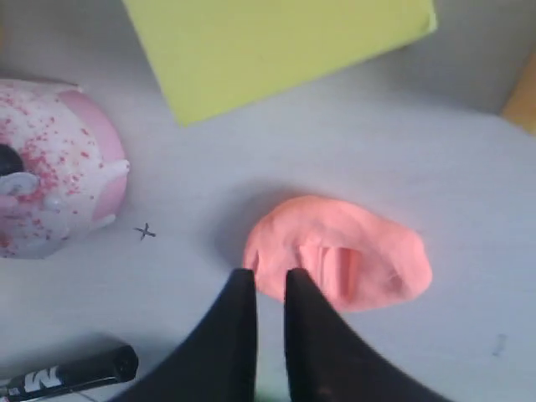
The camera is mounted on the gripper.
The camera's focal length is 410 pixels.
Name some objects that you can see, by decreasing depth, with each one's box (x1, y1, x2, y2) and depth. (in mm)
1. black marker: [0, 346, 138, 402]; 198 mm
2. orange object: [244, 196, 432, 311]; 153 mm
3. pink and white container: [0, 80, 130, 258]; 145 mm
4. orange object: [503, 54, 536, 136]; 118 mm
5. yellow box: [124, 0, 436, 124]; 94 mm

